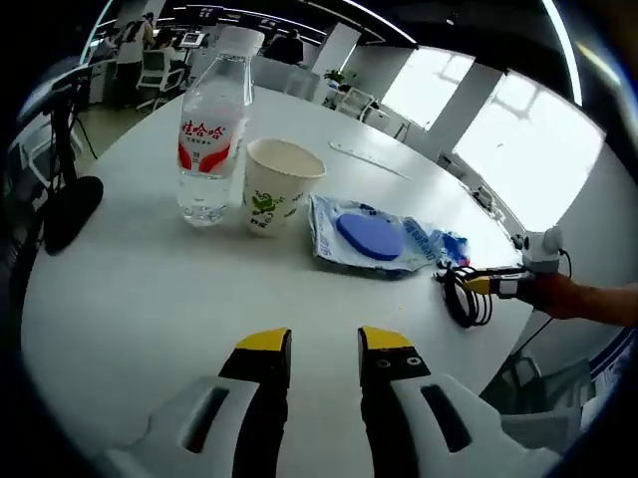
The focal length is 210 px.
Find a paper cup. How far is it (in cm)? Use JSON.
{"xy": [275, 186], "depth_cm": 16.3}
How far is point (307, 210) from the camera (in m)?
0.272
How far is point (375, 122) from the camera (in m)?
3.191
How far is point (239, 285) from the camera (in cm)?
16.4
